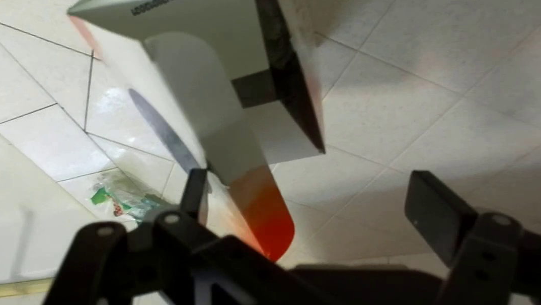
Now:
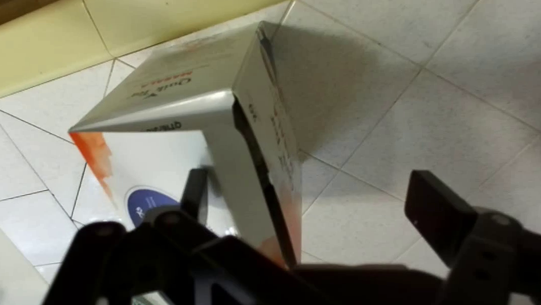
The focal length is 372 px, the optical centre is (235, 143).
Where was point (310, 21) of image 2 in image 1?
out of view
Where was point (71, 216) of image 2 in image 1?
[85, 128]
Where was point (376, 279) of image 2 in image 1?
on the gripper
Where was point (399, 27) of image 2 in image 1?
out of view
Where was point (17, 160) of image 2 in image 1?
[20, 74]
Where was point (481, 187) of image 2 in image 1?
[510, 55]
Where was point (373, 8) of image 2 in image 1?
out of view
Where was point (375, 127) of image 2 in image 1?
out of view
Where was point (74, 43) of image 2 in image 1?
out of view
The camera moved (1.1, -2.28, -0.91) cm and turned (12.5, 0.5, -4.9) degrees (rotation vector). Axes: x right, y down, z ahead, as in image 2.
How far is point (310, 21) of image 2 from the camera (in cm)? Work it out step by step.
Same point in image 1: out of view, so can't triangulate
Depth ≈ 26.9 cm
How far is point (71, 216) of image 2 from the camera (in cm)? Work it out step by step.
Same point in image 1: (85, 128)
Lens distortion: small
Corrected for the turn = (85, 128) rotated by (-12.5, -0.5, 4.9) degrees = (78, 197)
Disparity in y = 197 - 216 = -19 px
Pixels from centre = 197 - 143 = 54 px
Depth = (focal length * move down - pixels from centre * move ahead) / disparity = (372 * (-2.28) - 54 * (-0.91)) / (-19) = (-848.16 - (-49.14)) / (-19) = -799.02 / (-19) = 42.1 cm
